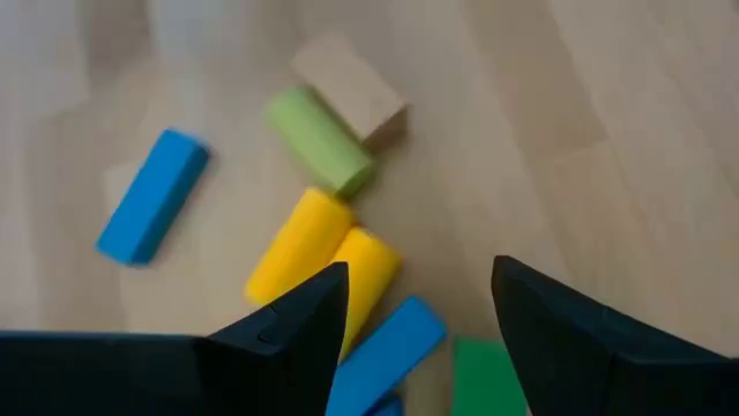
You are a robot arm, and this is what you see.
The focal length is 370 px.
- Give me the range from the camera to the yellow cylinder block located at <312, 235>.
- I'd estimate 7.0 inches.
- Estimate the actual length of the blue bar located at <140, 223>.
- That's around 3.0 inches.
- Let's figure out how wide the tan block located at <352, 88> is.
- My estimate is 1.1 inches.
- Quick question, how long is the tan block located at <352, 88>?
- Roughly 2.6 inches at its longest.
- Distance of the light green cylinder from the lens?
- 7.2 inches from the camera.
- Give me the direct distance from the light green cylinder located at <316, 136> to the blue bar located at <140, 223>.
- That's roughly 4.2 inches.
